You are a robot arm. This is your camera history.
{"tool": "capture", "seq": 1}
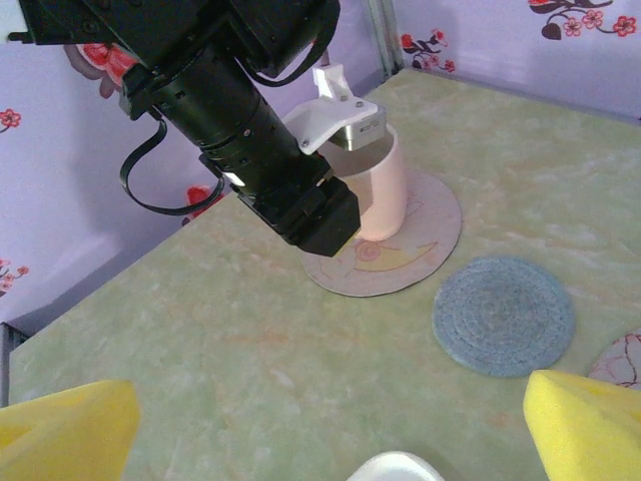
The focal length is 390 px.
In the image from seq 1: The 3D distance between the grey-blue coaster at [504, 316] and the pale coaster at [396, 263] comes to 11.0 centimetres.
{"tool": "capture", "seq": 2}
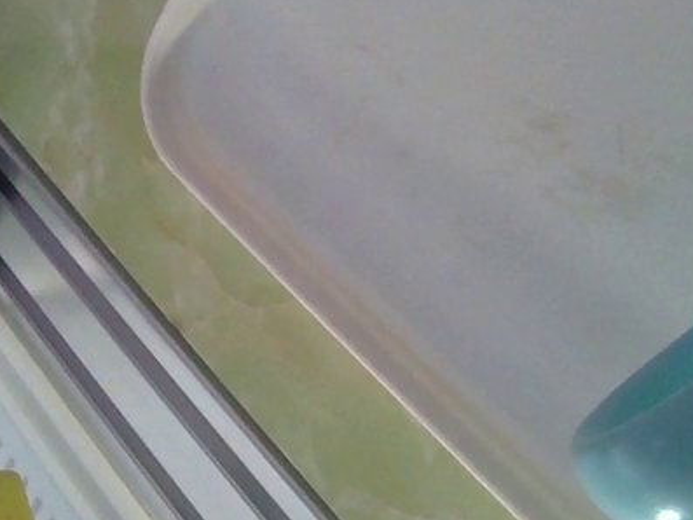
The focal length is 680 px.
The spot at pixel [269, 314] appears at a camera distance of 22.2 centimetres.
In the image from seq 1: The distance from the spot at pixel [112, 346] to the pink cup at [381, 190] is 35.1 centimetres.
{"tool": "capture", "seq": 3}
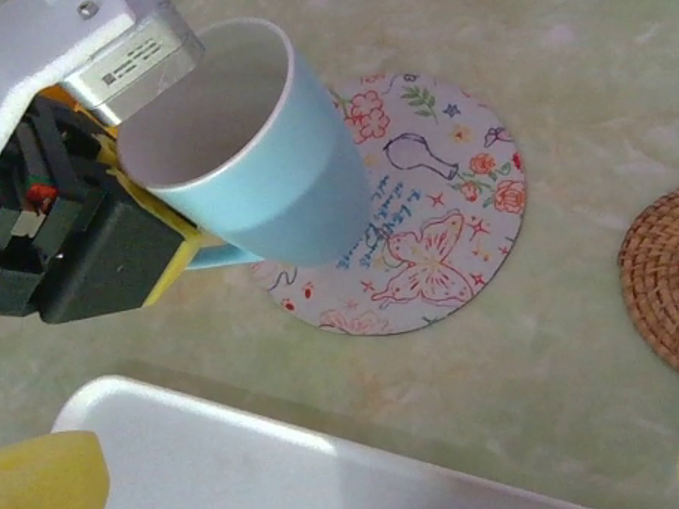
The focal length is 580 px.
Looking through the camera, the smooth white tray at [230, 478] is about 31.5 centimetres away.
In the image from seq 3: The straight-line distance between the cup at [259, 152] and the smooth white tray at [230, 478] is 19.0 centimetres.
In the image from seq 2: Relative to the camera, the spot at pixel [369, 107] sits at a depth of 19.4 centimetres.
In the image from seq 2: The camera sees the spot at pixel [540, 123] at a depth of 17.1 centimetres.
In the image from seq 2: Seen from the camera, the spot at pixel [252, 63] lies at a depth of 21.3 centimetres.
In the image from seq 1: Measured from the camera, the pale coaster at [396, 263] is 38.4 centimetres away.
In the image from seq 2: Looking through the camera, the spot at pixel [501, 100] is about 17.5 centimetres away.
